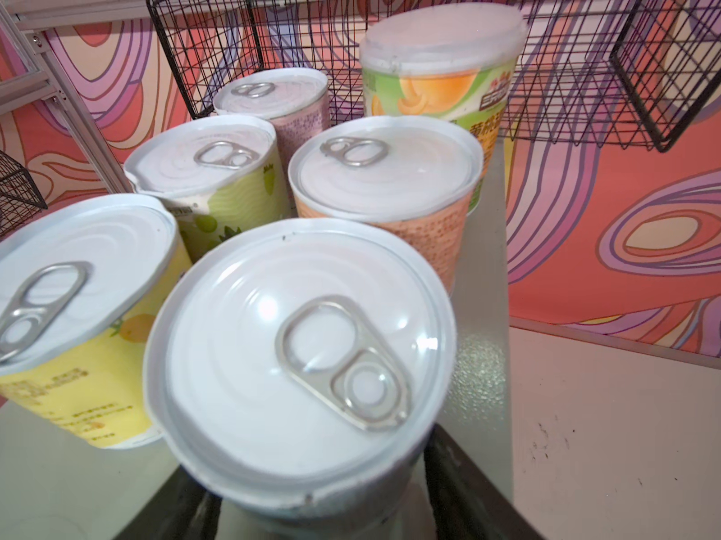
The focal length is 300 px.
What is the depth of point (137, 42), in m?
0.469
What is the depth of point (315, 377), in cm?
6.7
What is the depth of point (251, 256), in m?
0.094
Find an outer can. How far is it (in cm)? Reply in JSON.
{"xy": [71, 375], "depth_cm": 8.6}
